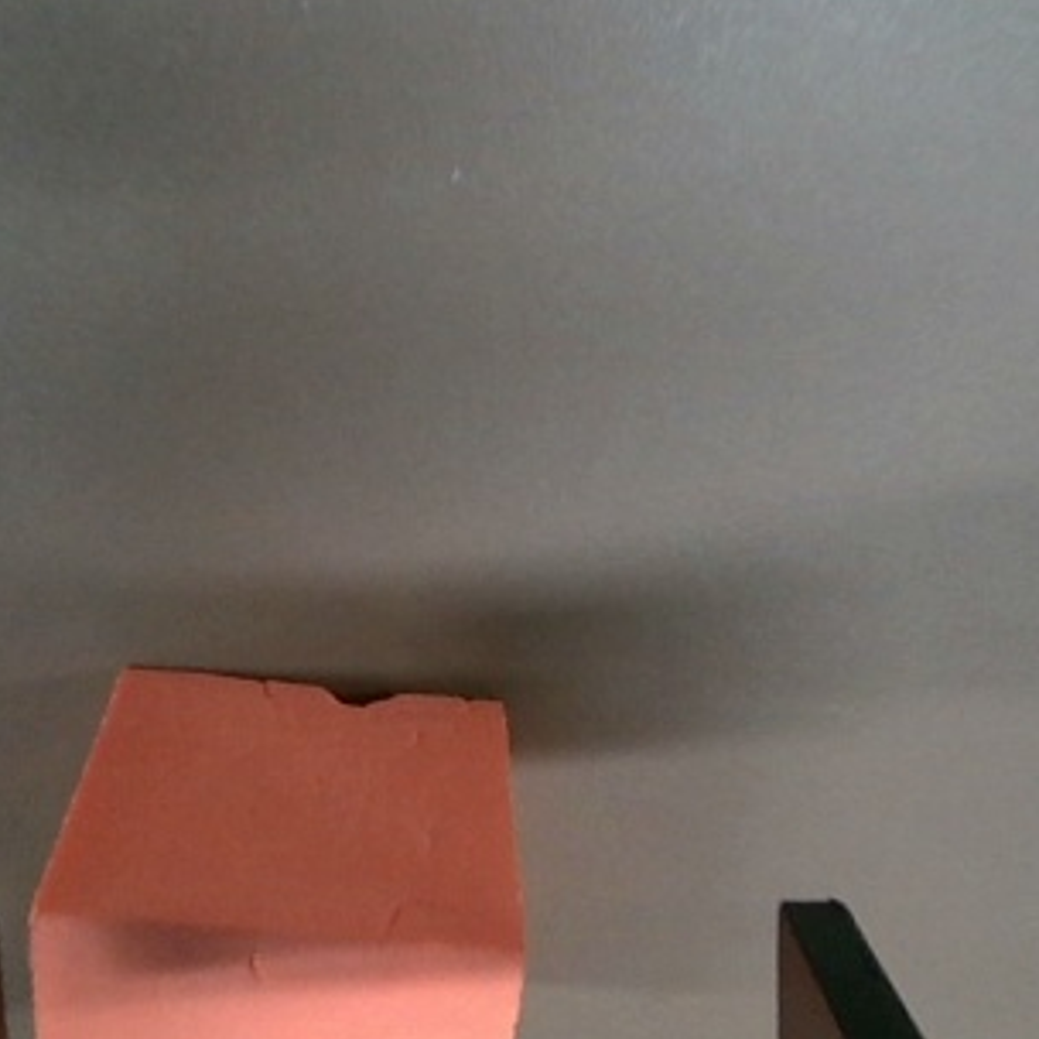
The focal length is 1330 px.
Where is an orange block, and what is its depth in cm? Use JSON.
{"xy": [275, 968], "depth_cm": 16.3}
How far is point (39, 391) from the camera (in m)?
0.196
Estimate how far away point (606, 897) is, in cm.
23.2
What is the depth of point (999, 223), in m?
0.191
